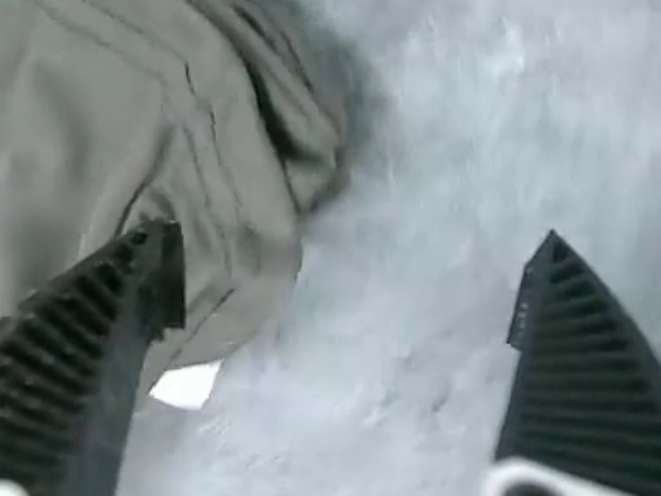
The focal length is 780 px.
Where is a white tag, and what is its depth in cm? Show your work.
Pixel: (189, 389)
Edge pixels: (164, 372), (211, 389)
Apparent size = sqrt((211 - 164)^2 + (389 - 372)^2) = 50 px
Real size: about 1.3 cm
Depth = focal length * real size / apparent size = 780 * 1.3 / 50 = 20.3 cm
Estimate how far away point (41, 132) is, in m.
0.19
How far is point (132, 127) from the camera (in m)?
0.19
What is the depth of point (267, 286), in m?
0.20
